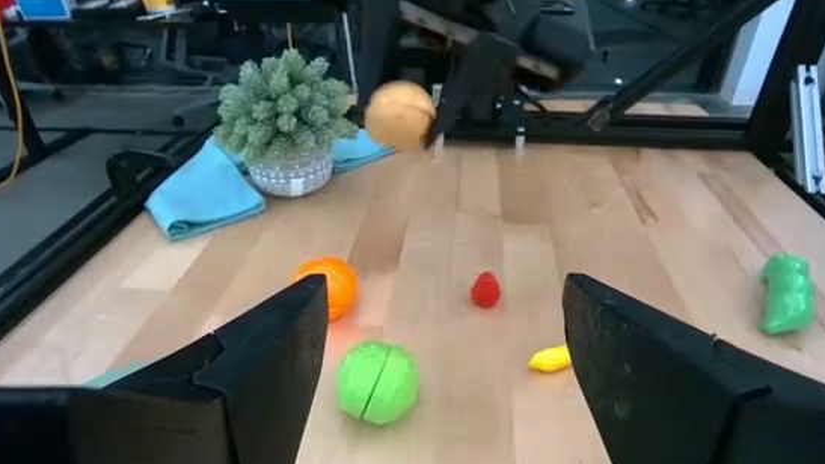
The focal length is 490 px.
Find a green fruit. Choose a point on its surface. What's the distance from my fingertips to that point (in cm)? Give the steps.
Where the fingertips would meet: pixel (445, 299), depth ≈ 11.0 cm
Green fruit: pixel (380, 369), depth ≈ 28.8 cm
Forward = object depth − fingertip depth = 28.8 − 11.0 = 17.8 cm
Right of the fingertips ≈ -2.1 cm
Down from the fingertips ≈ 7.3 cm
Distance = √(forward² + right² + down²) = √(17.8² + (-2.1)² + 7.3²) = 19.4 cm
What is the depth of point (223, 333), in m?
0.075
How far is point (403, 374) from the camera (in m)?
0.290
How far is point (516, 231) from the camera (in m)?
0.479
